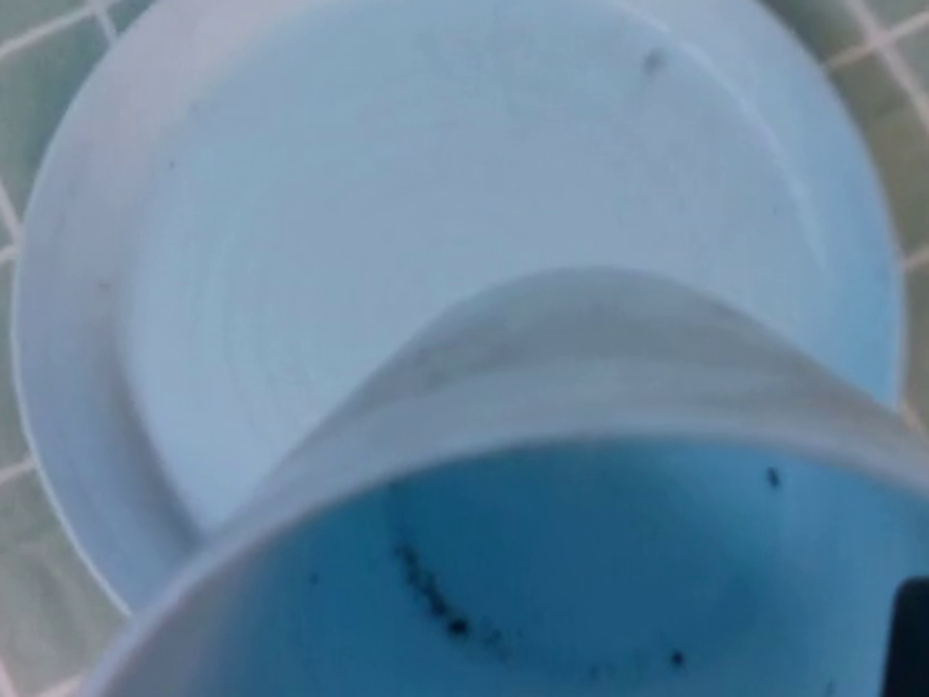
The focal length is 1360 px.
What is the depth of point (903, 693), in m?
0.110
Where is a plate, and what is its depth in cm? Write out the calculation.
Location: (330, 172)
Edges: (13, 316), (836, 96)
Size in pixels = √((836 - 13)² + (316 - 96)²) = 852 px
True size ≈ 20.3 cm
Distance = focal length · true size / size in pixels = 1360 · 20.3 / 852 = 32.4 cm
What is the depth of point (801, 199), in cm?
32.3
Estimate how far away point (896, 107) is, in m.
0.335
